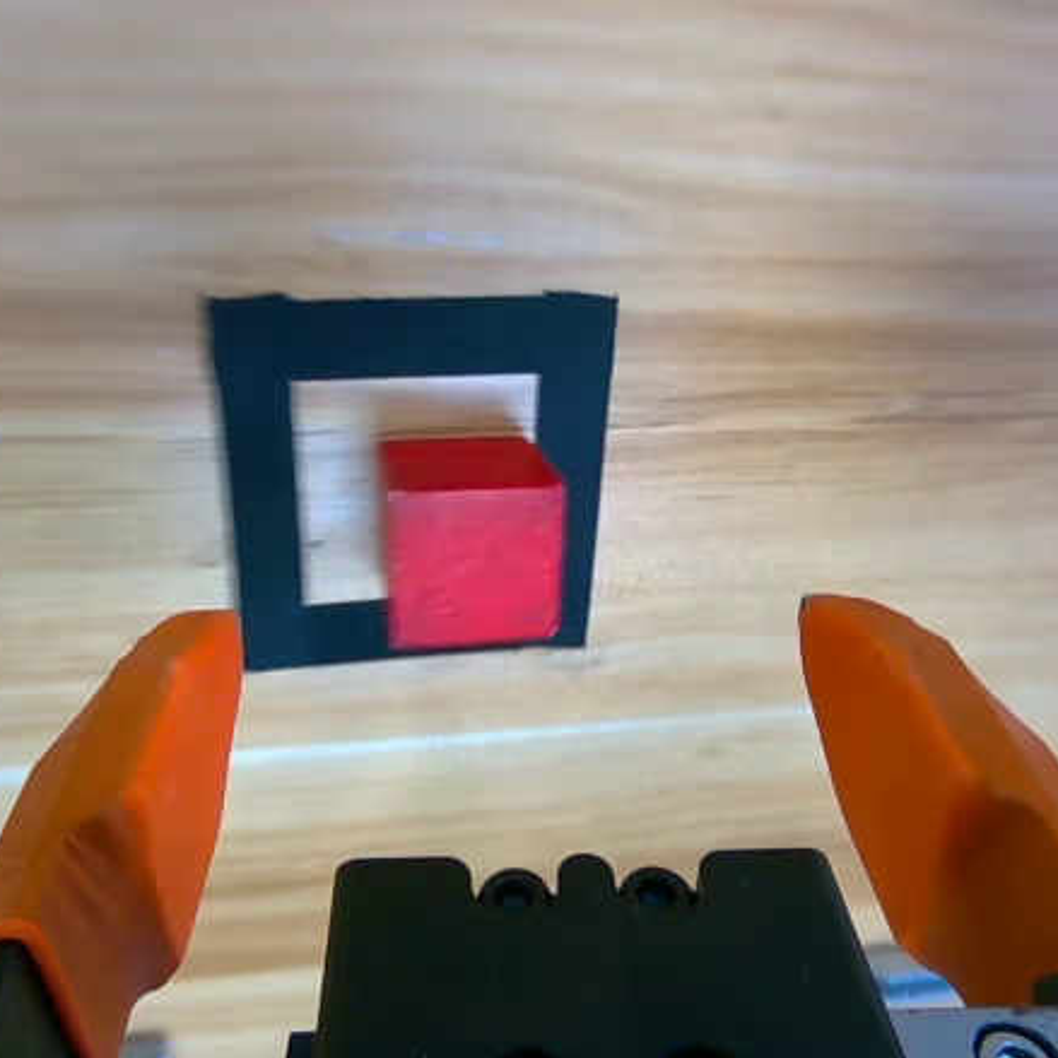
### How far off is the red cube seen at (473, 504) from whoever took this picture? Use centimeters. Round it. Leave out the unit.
21

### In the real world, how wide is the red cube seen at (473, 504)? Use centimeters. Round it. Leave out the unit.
4

